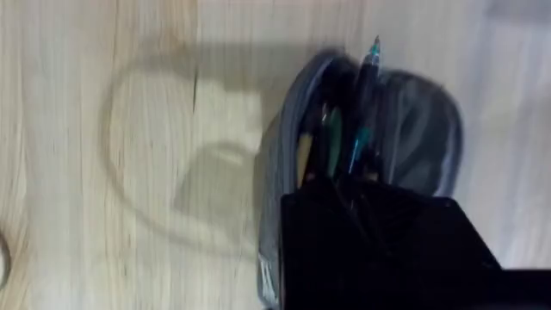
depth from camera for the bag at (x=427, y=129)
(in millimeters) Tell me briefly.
Roughly 219 mm.
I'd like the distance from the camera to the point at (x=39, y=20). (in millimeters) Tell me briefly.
Roughly 247 mm.
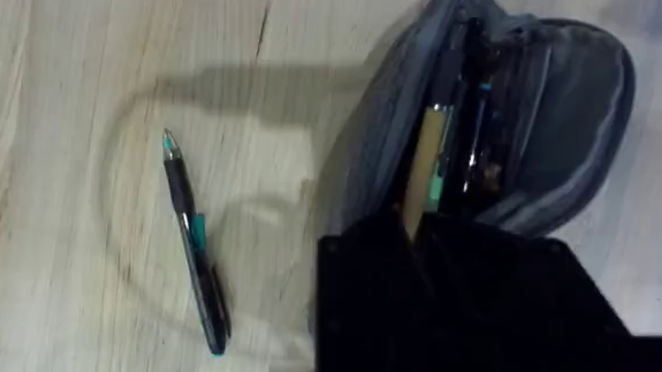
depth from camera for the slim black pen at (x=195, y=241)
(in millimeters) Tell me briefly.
Roughly 260 mm.
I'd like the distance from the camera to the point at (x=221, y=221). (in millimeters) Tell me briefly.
Roughly 265 mm.
